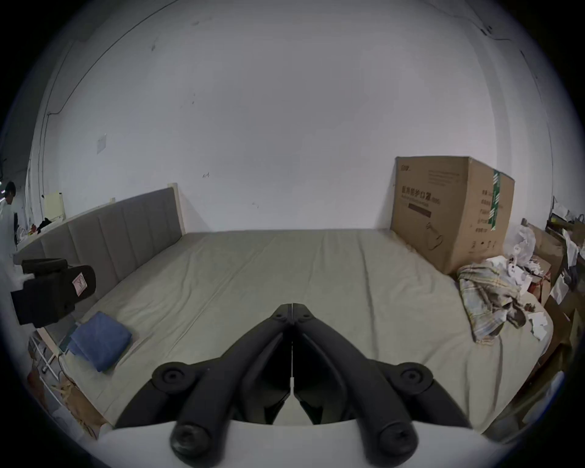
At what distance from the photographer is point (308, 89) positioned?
802mm

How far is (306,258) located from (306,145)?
663mm

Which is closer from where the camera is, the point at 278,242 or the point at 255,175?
the point at 278,242

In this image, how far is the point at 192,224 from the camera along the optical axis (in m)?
1.13

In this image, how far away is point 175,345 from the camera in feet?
1.02

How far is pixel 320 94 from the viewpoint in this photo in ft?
2.67

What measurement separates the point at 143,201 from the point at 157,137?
586 millimetres

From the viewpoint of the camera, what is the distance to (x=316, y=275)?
62.4 centimetres

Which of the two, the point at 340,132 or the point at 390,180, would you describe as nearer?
the point at 340,132

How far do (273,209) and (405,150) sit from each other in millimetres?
983

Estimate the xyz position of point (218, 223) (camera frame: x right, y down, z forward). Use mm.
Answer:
(-509, -73, 1124)

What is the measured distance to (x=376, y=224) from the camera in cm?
110.4

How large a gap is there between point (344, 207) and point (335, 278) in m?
0.60

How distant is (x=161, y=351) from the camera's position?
11.22 inches

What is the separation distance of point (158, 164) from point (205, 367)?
4.695ft

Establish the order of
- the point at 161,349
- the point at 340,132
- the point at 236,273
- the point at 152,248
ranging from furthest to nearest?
the point at 340,132
the point at 152,248
the point at 236,273
the point at 161,349

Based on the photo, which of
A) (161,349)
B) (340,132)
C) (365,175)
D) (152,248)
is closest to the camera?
(161,349)

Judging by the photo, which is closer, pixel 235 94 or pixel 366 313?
pixel 366 313

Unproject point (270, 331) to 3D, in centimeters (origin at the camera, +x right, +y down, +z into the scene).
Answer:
(-1.1, 4.9, 7.8)

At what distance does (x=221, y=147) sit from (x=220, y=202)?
35.8 cm

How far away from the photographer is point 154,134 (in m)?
0.87

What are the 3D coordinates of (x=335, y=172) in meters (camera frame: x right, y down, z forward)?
(0.260, -0.377, 0.994)

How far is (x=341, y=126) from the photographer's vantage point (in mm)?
888
